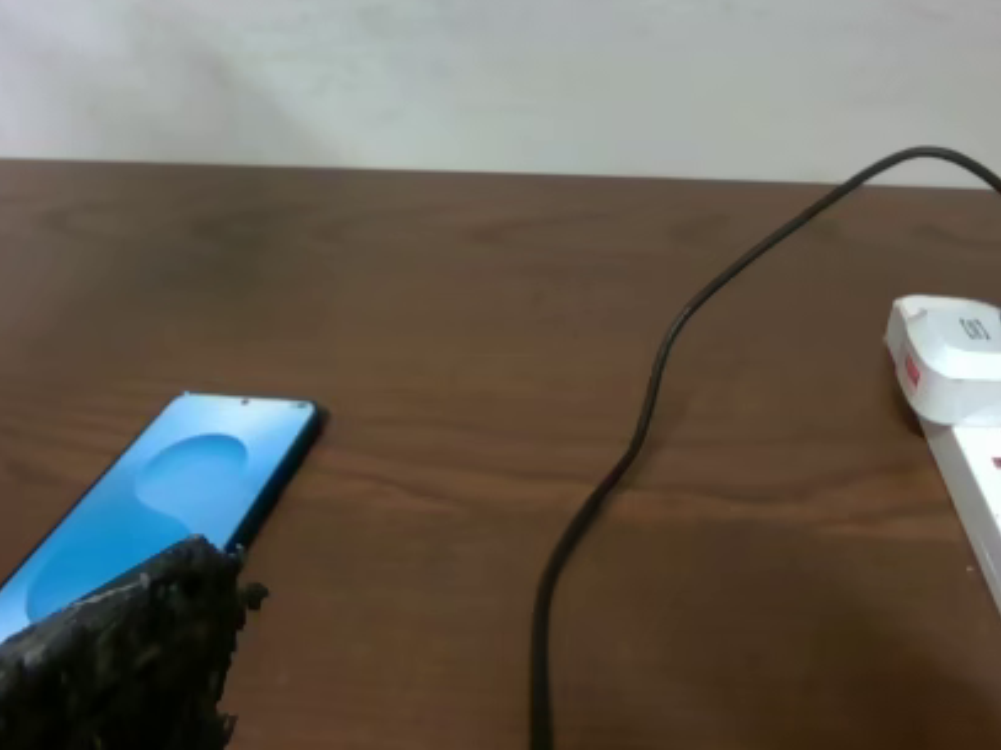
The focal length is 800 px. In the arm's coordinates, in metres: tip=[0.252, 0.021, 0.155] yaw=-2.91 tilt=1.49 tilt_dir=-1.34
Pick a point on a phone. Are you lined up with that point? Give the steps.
Phone: at (195, 480)
Going straight down, the gripper lands: below the image
Error right in the image ≈ -0.170 m
Error up in the image ≈ 0.184 m
Image right, in the arm's axes = (cos(yaw), sin(yaw)) = (cos(-2.91), sin(-2.91)) = (-0.973, -0.230)
Image up, in the arm's axes = (-sin(yaw), cos(yaw)) = (0.230, -0.973)
Move = error right × image right + error up × image up = -0.170 × (-0.973, -0.230) + 0.184 × (0.230, -0.973) = (0.208, -0.140) m
New position = tip + move = (0.252, 0.021) + (0.208, -0.140) = (0.460, -0.119) m
Length of the move = √(0.208² + (-0.140)²) = 0.251 m
Lined up (within 0.02 m)? 0.251 ≥ 0.02, so no
